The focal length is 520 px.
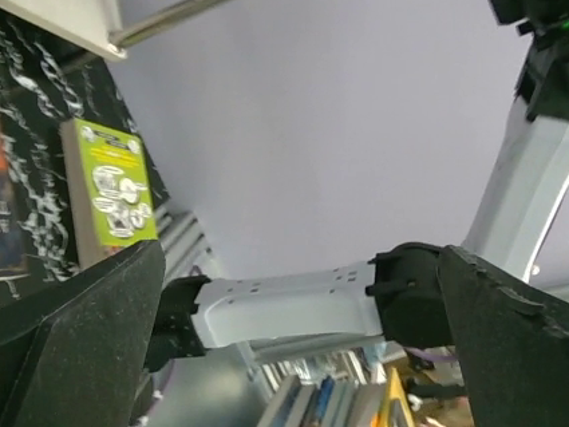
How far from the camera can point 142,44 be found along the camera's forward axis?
801 millimetres

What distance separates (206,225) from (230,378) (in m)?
0.257

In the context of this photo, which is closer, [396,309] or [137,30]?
[396,309]

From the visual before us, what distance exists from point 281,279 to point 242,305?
0.051 meters

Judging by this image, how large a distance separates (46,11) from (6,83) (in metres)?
0.096

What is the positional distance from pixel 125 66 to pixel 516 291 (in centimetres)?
80.6

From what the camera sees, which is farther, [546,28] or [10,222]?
[10,222]

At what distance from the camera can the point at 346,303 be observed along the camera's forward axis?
502mm

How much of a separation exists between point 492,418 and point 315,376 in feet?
3.156

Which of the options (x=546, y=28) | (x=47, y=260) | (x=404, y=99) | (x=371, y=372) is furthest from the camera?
(x=371, y=372)

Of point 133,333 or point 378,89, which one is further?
point 378,89

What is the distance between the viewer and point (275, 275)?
3.034 ft

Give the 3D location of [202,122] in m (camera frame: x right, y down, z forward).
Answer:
(-0.130, -0.146, 0.834)

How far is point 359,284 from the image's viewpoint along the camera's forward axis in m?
0.507

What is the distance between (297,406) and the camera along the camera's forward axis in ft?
3.011

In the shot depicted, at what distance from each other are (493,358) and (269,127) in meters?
0.727

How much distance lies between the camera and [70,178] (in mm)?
657

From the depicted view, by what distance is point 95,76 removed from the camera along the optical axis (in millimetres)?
762

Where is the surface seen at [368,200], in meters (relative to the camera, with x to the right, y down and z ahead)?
(0.134, -0.022, 0.823)

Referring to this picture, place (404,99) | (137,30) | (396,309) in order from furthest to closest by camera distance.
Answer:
(404,99) > (137,30) > (396,309)

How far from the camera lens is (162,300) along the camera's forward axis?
58.9cm

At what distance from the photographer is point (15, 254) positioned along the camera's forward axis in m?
0.527

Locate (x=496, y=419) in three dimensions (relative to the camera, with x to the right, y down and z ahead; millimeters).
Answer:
(43, 42, 105)
